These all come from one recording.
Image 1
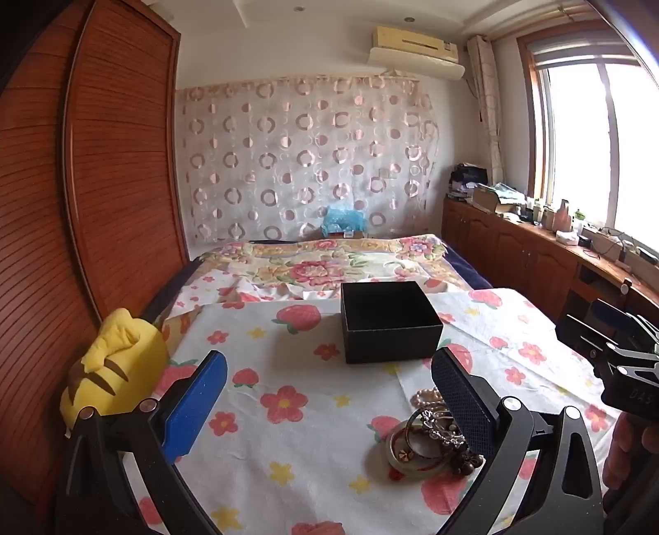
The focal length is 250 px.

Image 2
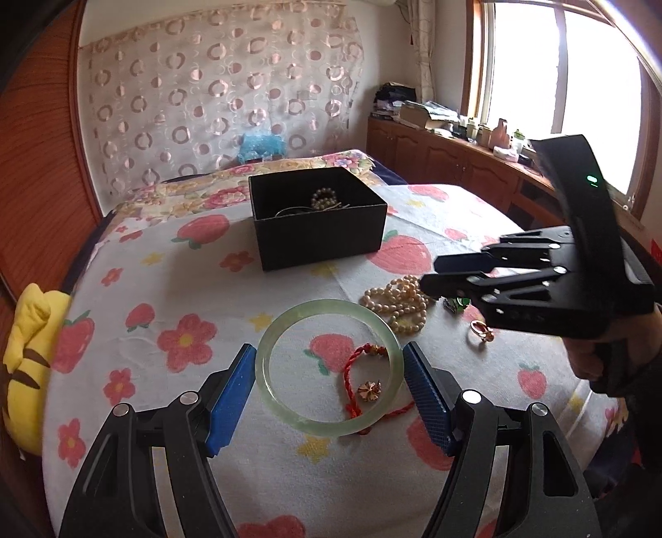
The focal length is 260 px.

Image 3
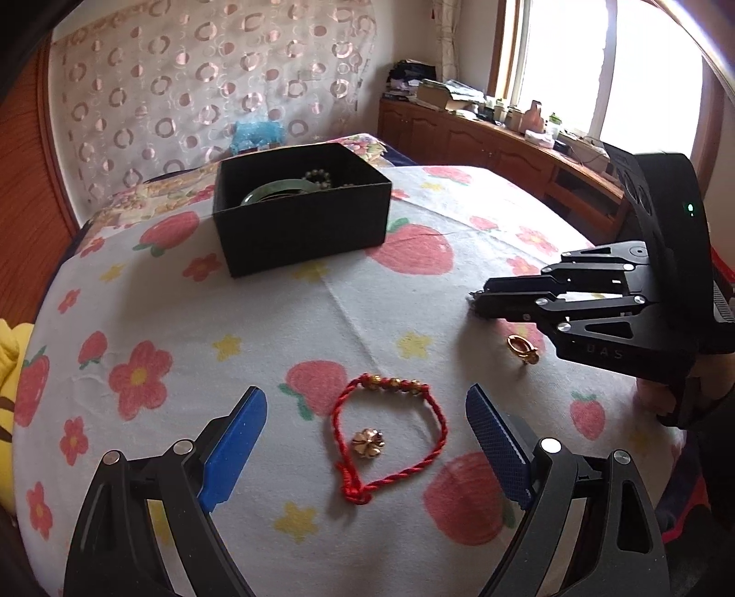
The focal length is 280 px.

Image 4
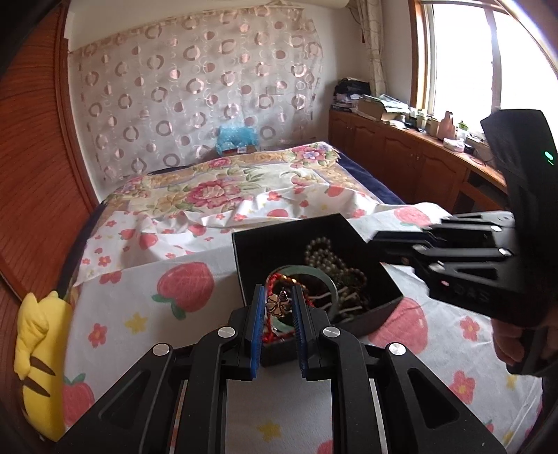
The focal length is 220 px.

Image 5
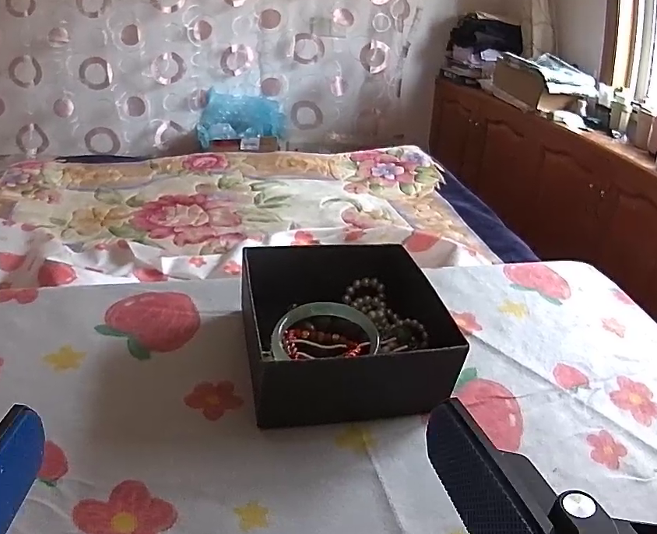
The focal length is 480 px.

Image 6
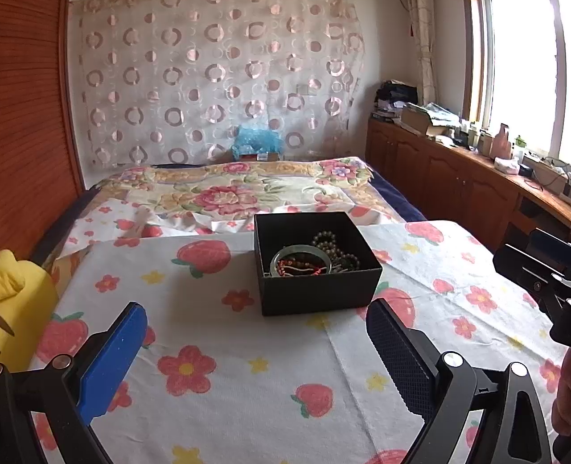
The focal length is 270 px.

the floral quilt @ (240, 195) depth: 4 ft.
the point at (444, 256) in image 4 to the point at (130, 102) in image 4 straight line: 7 ft.
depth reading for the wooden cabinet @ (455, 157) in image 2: 4 ft.
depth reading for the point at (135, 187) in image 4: 3 ft.
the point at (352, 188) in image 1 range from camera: 7 ft.
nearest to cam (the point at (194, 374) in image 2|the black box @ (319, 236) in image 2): The point at (194, 374) in image 2.
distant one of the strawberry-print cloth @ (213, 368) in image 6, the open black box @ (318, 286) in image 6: The open black box.
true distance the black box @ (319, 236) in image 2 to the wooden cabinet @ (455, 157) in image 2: 5 ft.
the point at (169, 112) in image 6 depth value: 6 ft.
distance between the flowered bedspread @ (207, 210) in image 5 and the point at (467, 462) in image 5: 4 ft.
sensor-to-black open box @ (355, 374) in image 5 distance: 1 ft.
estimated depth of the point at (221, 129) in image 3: 5 ft.
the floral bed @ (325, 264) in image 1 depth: 4 ft.
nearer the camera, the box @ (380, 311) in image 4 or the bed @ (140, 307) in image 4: The box.
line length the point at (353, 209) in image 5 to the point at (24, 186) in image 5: 3 ft.
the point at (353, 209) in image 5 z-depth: 4 ft.
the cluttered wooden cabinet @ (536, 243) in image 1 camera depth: 4 ft.
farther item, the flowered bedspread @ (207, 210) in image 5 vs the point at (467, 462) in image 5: The flowered bedspread @ (207, 210) in image 5.
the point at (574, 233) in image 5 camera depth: 5 ft.
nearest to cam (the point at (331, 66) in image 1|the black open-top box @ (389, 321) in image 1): The black open-top box @ (389, 321) in image 1.
